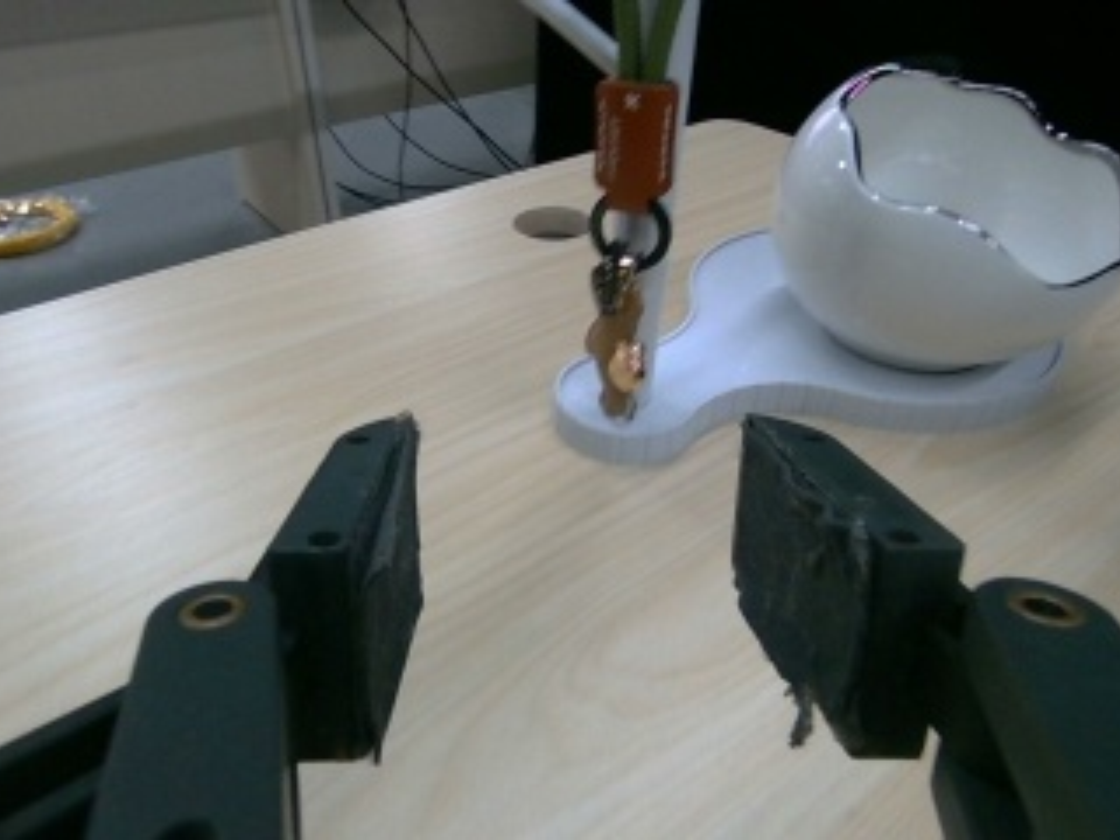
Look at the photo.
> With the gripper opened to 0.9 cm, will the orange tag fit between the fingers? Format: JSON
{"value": false}
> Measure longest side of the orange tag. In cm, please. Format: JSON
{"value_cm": 3.8}
